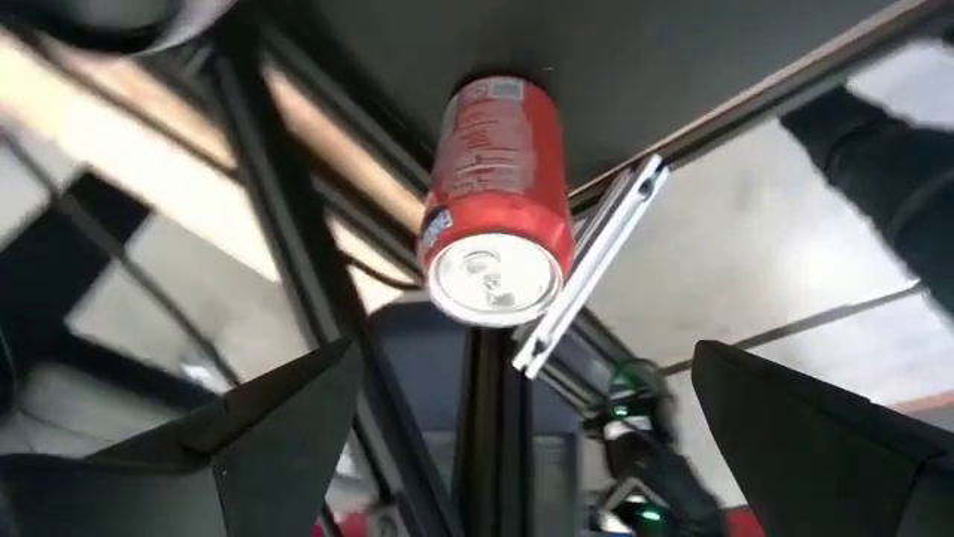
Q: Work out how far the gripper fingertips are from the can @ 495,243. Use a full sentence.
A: The can @ 495,243 sits 8.6 cm from the gripper's fingertips.
